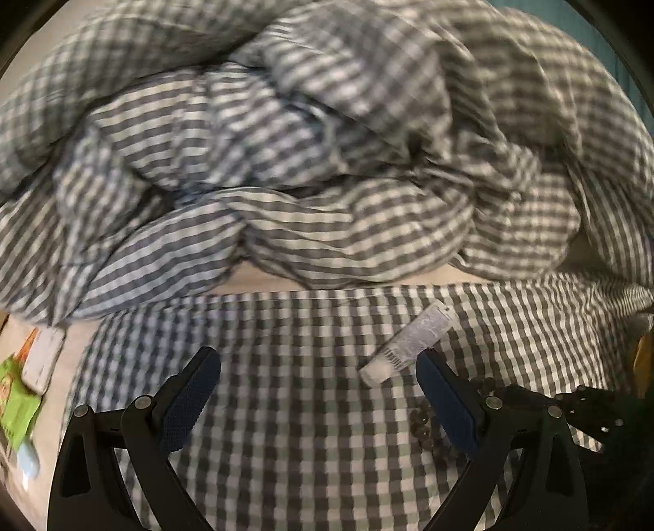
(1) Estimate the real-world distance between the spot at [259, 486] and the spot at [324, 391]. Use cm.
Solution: About 9.5 centimetres
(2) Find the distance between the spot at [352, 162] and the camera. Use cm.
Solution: About 20.7 centimetres
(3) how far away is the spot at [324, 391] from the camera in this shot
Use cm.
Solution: About 19.0 centimetres
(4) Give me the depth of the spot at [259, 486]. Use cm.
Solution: About 13.6 centimetres
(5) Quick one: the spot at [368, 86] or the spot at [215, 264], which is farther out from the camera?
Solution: The spot at [215, 264]
